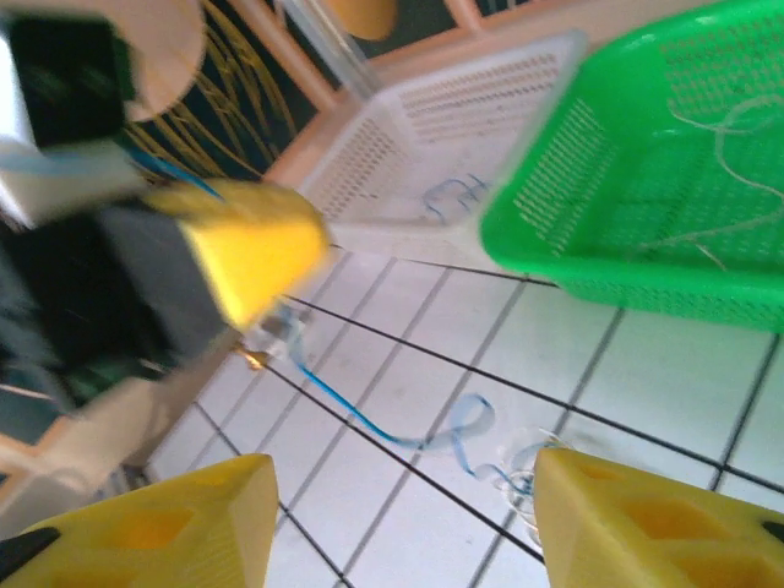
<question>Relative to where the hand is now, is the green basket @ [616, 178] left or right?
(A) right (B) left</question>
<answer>A</answer>
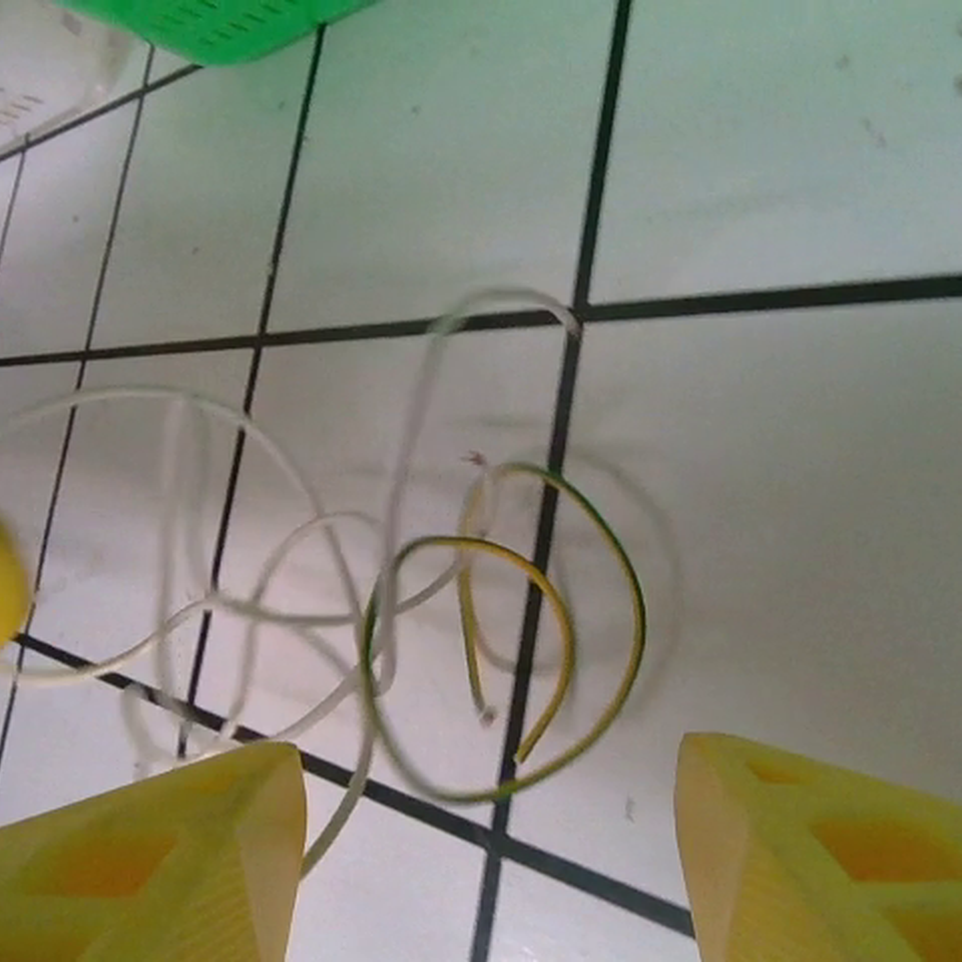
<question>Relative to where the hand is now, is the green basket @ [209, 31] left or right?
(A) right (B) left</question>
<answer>B</answer>
